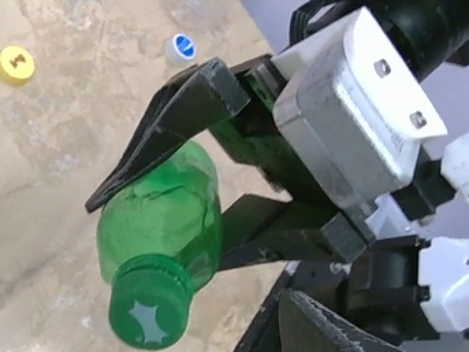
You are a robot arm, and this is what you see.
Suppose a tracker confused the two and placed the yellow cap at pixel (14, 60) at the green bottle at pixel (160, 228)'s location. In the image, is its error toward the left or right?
right
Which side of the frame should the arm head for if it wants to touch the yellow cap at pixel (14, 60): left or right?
left
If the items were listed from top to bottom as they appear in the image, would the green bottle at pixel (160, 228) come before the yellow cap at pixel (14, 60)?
no
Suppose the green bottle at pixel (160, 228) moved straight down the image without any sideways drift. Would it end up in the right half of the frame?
no
